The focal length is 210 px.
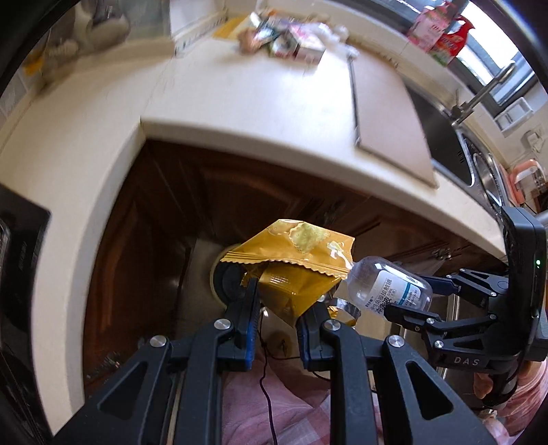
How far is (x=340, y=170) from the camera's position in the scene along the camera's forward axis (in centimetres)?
24.8

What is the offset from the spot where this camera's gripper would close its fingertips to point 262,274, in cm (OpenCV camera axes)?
(-0.4, -1.6, -3.7)

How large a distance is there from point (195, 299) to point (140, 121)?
0.76 m

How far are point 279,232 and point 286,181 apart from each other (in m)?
0.23

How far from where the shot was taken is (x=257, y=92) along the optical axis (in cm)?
24.9

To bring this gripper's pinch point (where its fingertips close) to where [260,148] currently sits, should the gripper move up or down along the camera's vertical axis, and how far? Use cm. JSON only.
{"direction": "up", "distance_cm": 13.5}

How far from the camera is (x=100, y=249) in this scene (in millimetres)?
211

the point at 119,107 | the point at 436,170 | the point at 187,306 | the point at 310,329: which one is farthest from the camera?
the point at 187,306

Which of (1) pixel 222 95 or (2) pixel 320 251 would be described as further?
(1) pixel 222 95

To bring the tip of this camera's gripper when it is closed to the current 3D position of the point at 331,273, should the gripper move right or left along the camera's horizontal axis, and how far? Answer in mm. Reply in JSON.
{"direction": "right", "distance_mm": 24}

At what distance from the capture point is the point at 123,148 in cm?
19.4

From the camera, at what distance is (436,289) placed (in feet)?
0.56

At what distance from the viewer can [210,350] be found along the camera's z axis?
6.1cm

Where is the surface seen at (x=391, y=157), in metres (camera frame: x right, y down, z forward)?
(0.167, -0.105, 0.252)

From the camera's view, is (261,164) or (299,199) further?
(299,199)

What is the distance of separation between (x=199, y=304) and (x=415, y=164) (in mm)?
873

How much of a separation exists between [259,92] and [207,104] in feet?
0.24

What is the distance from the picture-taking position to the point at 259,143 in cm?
23.2

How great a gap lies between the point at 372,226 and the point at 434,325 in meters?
0.34

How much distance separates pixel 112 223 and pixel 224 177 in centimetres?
19.9

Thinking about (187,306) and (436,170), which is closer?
(436,170)

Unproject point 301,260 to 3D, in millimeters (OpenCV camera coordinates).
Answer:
(13, 12, 90)

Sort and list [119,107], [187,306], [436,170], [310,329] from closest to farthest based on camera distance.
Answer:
[310,329], [119,107], [436,170], [187,306]

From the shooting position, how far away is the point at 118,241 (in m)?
0.26

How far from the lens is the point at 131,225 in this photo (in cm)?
29.9

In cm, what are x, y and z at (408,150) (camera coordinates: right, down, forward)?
(21.6, -13.0, 26.9)

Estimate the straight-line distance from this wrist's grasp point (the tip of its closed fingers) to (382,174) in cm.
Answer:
21.6
